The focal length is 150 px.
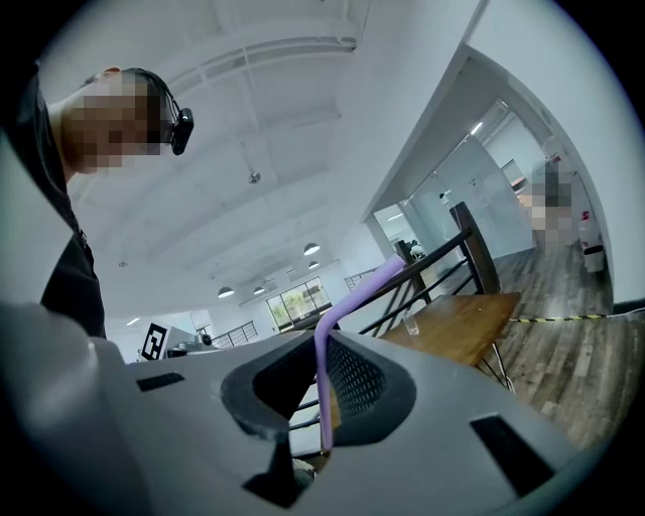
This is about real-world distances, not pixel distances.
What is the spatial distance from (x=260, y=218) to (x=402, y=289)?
398.8cm

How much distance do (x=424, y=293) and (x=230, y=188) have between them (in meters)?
3.590

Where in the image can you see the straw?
(325, 388)

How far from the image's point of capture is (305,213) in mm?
5004

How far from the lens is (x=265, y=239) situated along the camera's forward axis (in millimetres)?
5194

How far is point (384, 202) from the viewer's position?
3.662m

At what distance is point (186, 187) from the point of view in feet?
6.817

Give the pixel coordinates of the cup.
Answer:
(411, 325)

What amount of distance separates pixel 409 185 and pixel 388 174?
203.2cm

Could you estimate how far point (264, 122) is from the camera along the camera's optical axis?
179.2 cm

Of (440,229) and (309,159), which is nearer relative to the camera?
(309,159)

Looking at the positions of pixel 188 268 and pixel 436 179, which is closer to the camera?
pixel 436 179

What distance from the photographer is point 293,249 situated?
6.457 meters

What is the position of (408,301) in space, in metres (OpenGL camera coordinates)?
(0.680, -0.341, -1.055)

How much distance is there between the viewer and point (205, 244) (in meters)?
3.822

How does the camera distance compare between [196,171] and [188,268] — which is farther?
[188,268]

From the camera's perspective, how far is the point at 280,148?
240.3 cm

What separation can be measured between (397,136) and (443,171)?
2.313 m

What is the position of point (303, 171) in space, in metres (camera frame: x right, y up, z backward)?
(-0.393, 2.006, -3.255)
